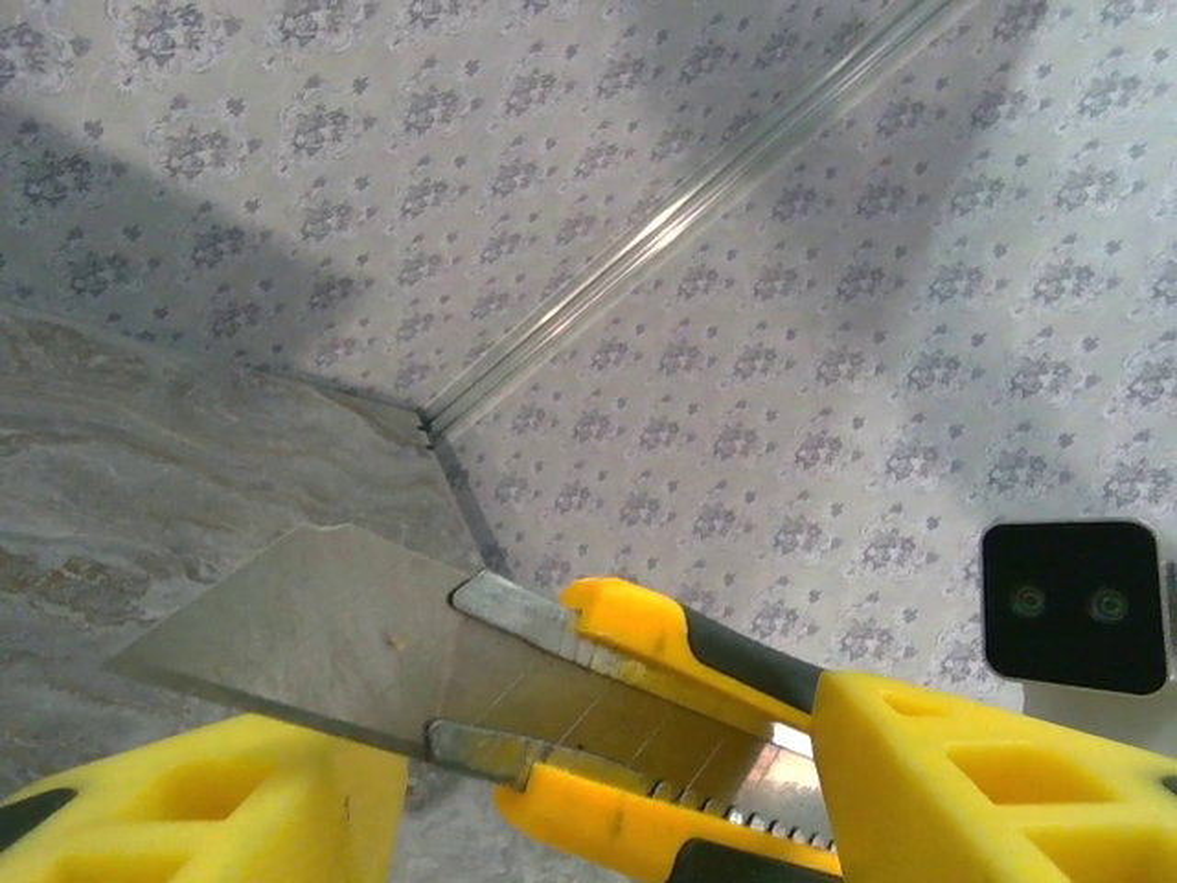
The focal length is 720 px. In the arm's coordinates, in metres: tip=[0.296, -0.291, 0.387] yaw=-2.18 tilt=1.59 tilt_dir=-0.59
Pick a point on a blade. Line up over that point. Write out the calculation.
Blade: pixel (337, 635)
Going straight down, the gripper lands at: (607, 714)
Error right in the image: about -0.038 m
Error up in the image: about -0.021 m, after correcting for the viewing angle (in raw pixels, the point is above the landing spot)
Image right, in the arm's axes = (cos(yaw), sin(yaw)) = (cos(-2.18), sin(-2.18)) = (-0.572, -0.820)
Image up, in the arm's axes = (-sin(yaw), cos(yaw)) = (0.820, -0.572)
Move = error right * image right + error up * image up = -0.038 * (-0.572, -0.820) + (-0.021) * (0.820, -0.572) = (0.005, 0.043) m
Goal = tip + move = (0.296, -0.291) + (0.005, 0.043) = (0.301, -0.248) m
Distance to move = sqrt(0.005^2 + 0.043^2) = 0.043 m
Lined up to begin with (within 0.02 m)? 0.043 >= 0.02, so no
